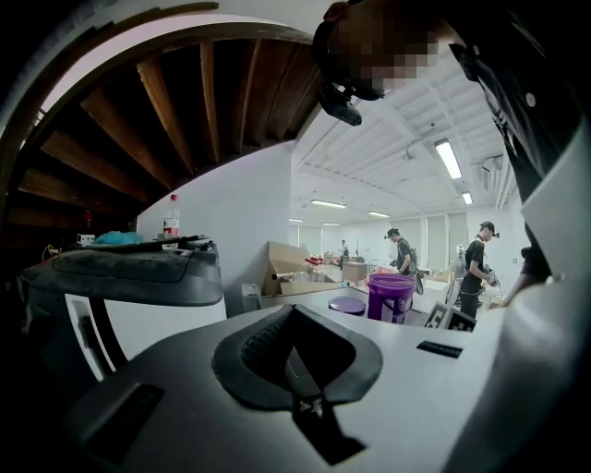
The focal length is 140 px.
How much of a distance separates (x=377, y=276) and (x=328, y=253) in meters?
5.965

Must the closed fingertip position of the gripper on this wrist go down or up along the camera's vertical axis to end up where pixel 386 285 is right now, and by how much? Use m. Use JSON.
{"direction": "down", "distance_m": 0.093}

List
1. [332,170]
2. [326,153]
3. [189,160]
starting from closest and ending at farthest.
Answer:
[189,160], [326,153], [332,170]

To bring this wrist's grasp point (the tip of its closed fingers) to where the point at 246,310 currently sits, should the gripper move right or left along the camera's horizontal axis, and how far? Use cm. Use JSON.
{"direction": "left", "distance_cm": 38.6}

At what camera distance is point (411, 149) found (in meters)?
1.299

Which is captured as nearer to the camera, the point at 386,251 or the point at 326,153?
the point at 326,153

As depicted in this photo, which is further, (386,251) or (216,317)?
(386,251)

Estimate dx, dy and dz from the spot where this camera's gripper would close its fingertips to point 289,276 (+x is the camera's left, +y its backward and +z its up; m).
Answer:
(0.031, -0.926, -0.243)

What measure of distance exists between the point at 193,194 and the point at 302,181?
2.500 m

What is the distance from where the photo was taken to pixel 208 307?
284 millimetres

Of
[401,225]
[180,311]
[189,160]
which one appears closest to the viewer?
[180,311]

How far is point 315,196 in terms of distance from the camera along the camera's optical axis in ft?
13.317

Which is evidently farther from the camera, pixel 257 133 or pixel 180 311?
pixel 257 133

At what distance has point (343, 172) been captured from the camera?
8.904 ft

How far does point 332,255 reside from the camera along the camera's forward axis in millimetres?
6106

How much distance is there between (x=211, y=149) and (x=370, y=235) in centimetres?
568.2

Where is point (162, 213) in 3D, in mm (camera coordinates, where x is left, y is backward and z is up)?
(1318, -1114, 243)

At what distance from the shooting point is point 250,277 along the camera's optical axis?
1.536 m

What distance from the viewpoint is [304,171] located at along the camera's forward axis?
2494mm

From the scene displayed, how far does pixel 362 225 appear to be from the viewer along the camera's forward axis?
17.755 feet

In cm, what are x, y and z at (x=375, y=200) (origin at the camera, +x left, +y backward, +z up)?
(-265.5, -402.4, 117.8)

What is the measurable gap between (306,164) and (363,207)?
3.024 m

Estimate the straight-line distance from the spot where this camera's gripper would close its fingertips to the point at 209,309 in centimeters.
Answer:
29.8

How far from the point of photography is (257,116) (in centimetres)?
101.1

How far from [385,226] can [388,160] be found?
11.239 ft

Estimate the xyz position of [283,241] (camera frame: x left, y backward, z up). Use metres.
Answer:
(0.117, -1.720, -0.049)

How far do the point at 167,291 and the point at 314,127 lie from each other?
175.3cm
